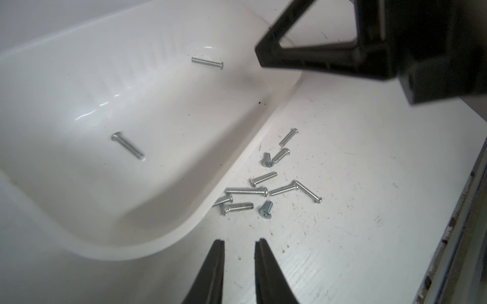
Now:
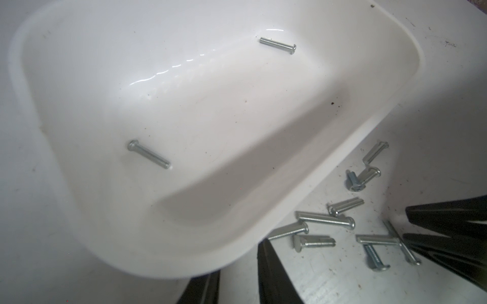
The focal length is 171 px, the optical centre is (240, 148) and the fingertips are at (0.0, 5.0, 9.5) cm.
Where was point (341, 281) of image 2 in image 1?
[258, 232]
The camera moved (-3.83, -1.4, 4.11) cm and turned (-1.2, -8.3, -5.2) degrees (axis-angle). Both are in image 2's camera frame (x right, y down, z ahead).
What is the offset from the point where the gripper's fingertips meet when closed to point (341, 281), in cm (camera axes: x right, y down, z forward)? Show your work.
Same point in image 1: (258, 232)
Lens distortion: small
Corrected for the turn = (258, 232) rotated by (1.2, 8.3, 5.2) degrees = (276, 232)
Shift in x = 276 - 341 = -65 px
Pixels from centre = 276 - 240 = 36 px
Depth = (focal length * move right - pixels from centre * move ahead) / shift = (171 * (-3.83) - 36 * 4.11) / (-65) = (-654.93 - 147.96) / (-65) = -802.89 / (-65) = 12.4 cm
Right of the camera ≈ 7.4 cm
Down from the camera ≈ 9.1 cm
From the fingertips = (right, down, depth) - fingertips = (7.4, 9.1, 12.4) - (0.0, 5.0, 9.5) = (7.4, 4.1, 2.9) cm
Is that point where the fingertips would close? no
